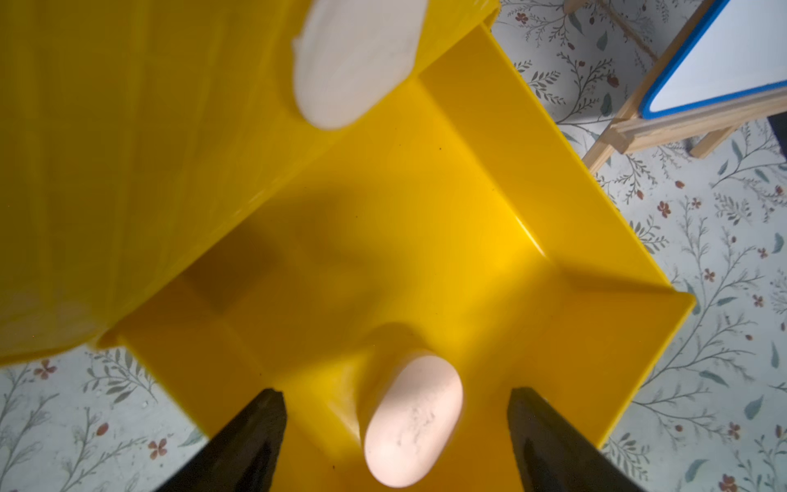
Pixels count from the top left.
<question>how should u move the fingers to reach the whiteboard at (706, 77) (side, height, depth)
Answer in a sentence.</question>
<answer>The whiteboard at (706, 77) is 221mm to the right, 99mm up and 161mm forward.</answer>
